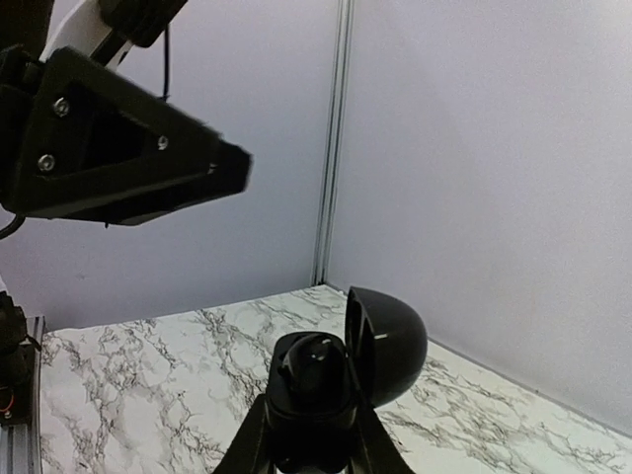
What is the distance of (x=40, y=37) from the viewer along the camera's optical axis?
0.135 m

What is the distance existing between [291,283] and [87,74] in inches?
34.63

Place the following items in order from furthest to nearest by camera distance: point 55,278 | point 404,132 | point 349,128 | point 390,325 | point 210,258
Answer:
point 349,128 → point 210,258 → point 404,132 → point 55,278 → point 390,325

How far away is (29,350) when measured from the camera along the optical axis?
17.13 inches

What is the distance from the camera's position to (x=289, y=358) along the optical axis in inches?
2.77

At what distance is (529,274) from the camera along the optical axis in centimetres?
51.8

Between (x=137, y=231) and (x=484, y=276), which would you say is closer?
(x=484, y=276)

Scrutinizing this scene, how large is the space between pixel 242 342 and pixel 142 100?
1.872ft

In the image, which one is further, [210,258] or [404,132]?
[210,258]

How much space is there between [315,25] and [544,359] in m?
0.942

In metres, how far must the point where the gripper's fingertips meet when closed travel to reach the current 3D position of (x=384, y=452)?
0.038

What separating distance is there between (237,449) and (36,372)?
0.564 meters

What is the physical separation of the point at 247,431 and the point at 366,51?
2.974 feet

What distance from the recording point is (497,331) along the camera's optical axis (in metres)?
0.571

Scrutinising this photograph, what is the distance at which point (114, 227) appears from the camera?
0.628m

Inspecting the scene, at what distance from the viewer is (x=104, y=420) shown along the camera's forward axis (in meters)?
0.354

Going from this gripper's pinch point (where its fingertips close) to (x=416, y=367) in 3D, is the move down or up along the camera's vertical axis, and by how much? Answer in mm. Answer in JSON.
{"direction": "up", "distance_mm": 24}

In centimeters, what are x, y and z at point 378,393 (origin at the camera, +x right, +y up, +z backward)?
(1.4, -3.1, -6.1)

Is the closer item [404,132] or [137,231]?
[137,231]

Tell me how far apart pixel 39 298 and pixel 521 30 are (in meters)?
1.097

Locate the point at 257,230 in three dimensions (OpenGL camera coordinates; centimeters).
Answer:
(-12.4, 1.0, -84.3)

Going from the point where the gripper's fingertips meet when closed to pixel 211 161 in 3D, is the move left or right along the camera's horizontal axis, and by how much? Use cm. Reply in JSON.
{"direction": "left", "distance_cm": 3.1}

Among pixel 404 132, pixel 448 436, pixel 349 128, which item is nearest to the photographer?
pixel 448 436

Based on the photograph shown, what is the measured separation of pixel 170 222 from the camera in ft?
2.311

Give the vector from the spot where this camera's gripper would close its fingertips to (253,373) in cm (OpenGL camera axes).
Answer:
(-8.8, -17.4, -42.4)

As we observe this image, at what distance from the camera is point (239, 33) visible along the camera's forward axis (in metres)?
0.681

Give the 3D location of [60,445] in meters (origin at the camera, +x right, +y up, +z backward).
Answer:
(-0.306, -0.262, -0.287)
